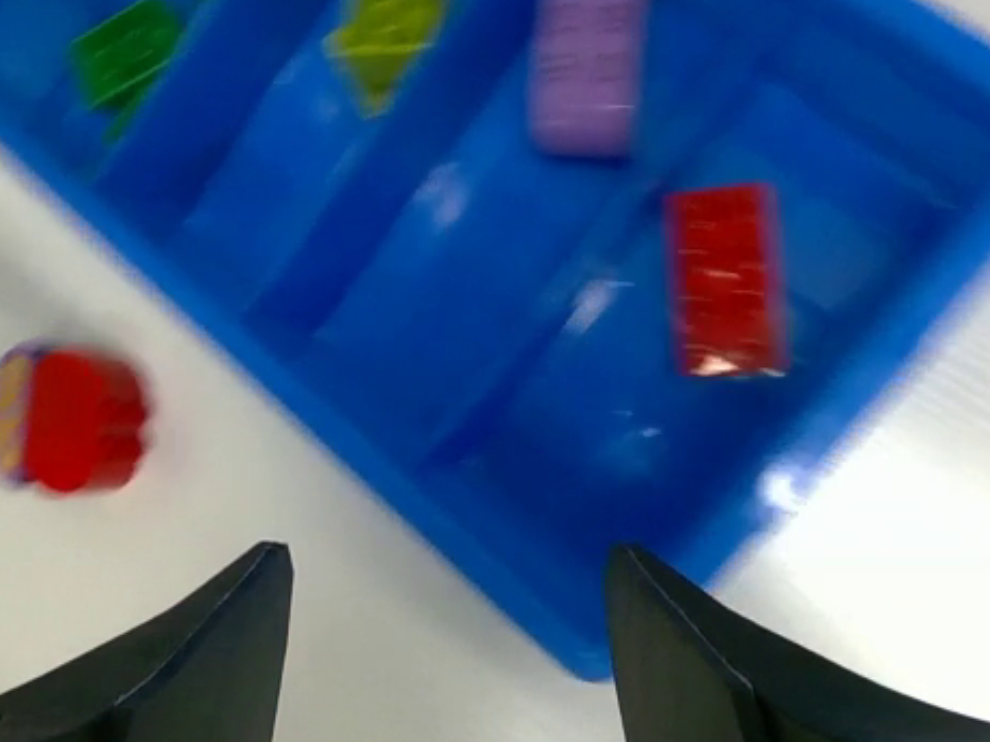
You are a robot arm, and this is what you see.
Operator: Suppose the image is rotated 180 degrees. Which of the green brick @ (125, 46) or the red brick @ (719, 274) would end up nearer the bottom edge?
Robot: the green brick
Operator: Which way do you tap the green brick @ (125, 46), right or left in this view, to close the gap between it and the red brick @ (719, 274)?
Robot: right
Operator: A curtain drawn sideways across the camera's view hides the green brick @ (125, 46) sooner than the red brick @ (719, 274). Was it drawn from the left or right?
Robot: left
